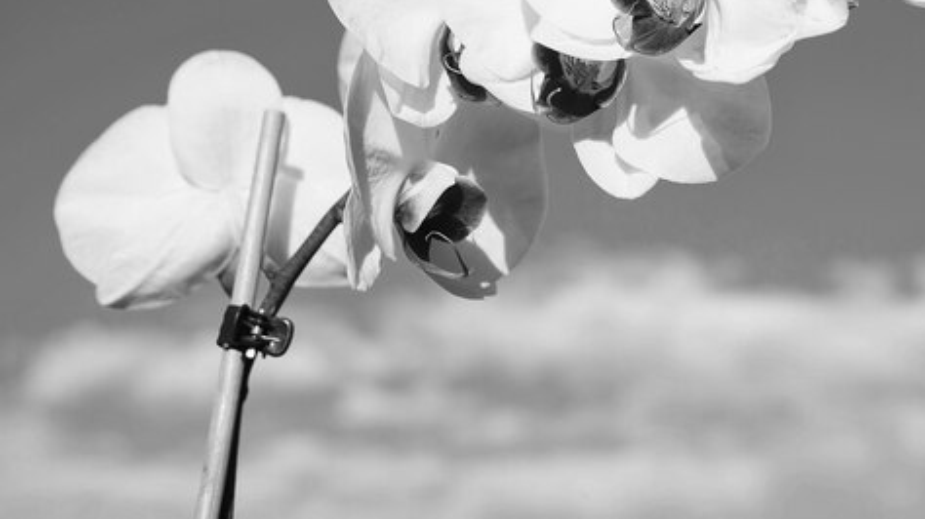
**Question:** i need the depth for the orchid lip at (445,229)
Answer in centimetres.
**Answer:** 65.5

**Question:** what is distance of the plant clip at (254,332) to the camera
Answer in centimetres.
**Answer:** 65.8

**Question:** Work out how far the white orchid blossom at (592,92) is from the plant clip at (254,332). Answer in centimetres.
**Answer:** 12.4

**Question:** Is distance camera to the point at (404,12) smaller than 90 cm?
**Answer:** Yes

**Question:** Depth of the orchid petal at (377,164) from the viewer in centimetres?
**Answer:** 63.9

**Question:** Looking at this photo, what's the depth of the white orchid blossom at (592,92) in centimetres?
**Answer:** 61.9

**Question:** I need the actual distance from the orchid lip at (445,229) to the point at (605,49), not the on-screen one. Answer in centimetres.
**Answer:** 8.3

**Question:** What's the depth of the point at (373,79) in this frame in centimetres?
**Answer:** 64.2

